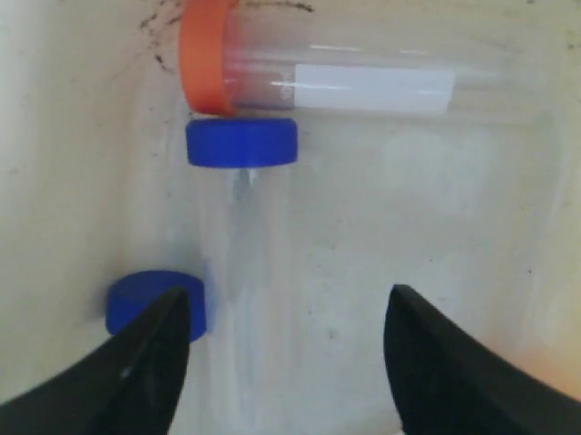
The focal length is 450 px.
depth from camera for the spot at pixel (254, 233)
Use meters. Number only.
0.164

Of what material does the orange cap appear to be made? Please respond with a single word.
Plastic

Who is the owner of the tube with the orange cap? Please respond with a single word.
Unknown

From the camera's point of view, is the spot at pixel (289, 403) more than 0.1 meters away?
yes

Need to know how much deeper the blue-capped tube at (243, 210) is than the spot at pixel (27, 395). Use meters. Number only.
0.093

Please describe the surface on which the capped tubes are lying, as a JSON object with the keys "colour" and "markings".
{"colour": "off-white", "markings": "dark specks and smudges"}

